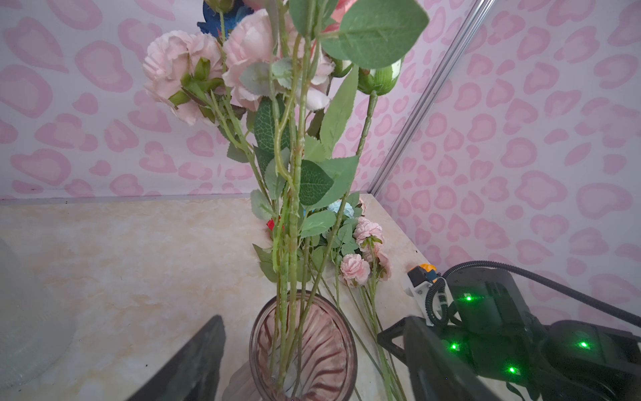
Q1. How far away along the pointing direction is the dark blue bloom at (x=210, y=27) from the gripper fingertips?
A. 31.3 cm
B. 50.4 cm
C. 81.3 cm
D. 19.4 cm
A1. D. 19.4 cm

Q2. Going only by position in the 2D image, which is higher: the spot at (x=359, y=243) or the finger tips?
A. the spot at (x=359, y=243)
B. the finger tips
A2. A. the spot at (x=359, y=243)

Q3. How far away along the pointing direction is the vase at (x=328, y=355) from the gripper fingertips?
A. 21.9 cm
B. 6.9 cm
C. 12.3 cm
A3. B. 6.9 cm

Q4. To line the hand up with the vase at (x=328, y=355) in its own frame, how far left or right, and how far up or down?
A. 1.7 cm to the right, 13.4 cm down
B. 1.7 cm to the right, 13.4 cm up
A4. A. 1.7 cm to the right, 13.4 cm down

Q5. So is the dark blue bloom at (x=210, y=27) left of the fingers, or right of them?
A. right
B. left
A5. B. left

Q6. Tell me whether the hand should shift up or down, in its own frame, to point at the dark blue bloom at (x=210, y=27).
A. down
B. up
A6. B. up

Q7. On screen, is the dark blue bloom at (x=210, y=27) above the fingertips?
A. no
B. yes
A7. B. yes

